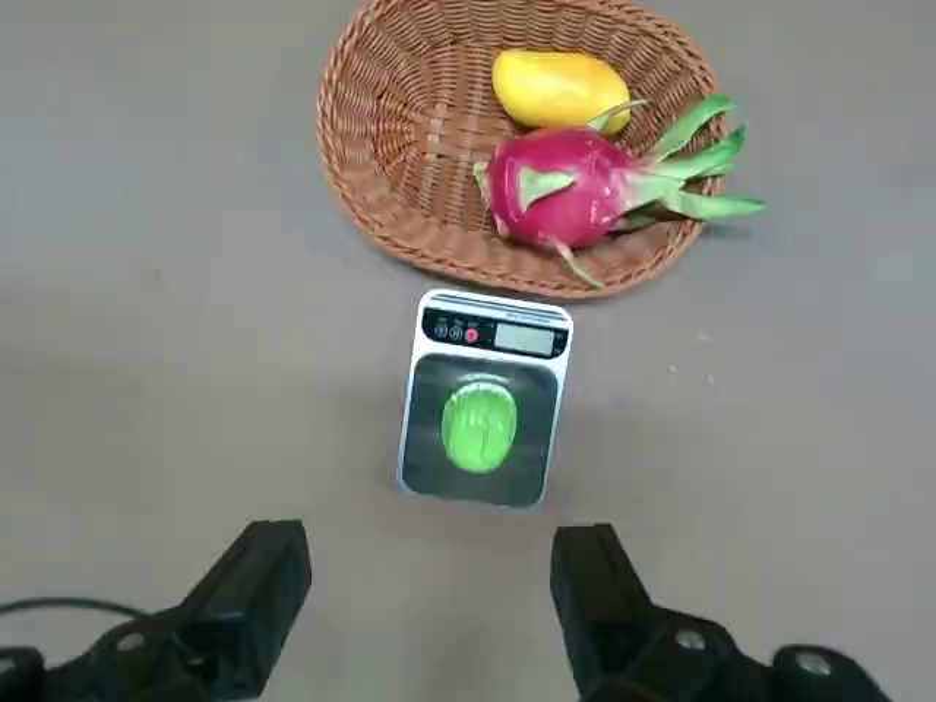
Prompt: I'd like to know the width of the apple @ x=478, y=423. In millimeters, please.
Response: 64 mm.

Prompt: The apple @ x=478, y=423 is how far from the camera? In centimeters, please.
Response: 46.8 cm.

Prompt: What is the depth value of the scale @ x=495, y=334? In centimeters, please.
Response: 53.9 cm.

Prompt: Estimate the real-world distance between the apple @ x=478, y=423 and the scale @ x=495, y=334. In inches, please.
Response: 4.2 in.

